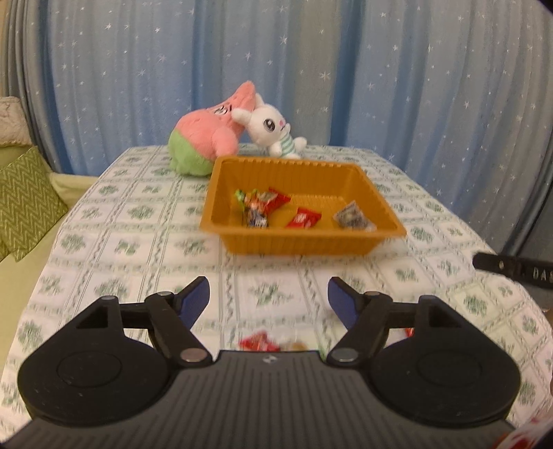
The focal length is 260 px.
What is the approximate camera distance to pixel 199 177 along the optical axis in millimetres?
523

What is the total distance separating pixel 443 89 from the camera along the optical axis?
2.205ft

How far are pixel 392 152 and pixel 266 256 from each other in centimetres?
76.3

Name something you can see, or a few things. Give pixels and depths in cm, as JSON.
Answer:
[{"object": "orange tray", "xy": [387, 221], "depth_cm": 34.9}, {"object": "green-patterned tablecloth", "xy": [138, 214], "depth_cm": 39.7}]

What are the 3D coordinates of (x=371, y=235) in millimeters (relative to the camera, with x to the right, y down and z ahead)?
(129, 21, 309)

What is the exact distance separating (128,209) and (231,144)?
0.726 feet

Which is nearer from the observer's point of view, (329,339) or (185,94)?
(329,339)

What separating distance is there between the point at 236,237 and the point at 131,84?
823 millimetres

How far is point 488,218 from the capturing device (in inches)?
36.69

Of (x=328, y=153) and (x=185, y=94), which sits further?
(x=185, y=94)

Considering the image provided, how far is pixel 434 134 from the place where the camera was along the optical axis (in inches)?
30.36

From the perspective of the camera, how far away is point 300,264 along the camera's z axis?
342 mm

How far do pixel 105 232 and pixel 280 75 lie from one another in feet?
2.287

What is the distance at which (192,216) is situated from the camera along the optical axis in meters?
0.409

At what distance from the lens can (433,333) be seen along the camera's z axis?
6.1 centimetres

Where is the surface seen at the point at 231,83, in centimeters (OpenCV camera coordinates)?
(-12.3, -43.6, 74.9)

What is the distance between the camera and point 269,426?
3.8cm

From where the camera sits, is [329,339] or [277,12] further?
[277,12]
